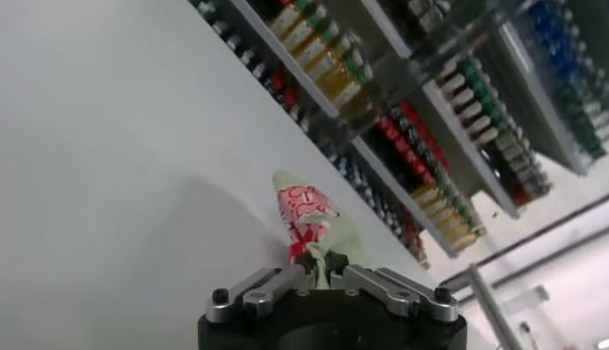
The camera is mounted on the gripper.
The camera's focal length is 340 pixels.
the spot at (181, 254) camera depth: 217 millimeters
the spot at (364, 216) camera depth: 618 millimeters
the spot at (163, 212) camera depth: 224 millimeters
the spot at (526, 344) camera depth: 1406 millimeters
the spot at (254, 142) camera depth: 397 millimeters
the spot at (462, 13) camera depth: 1263 millimeters
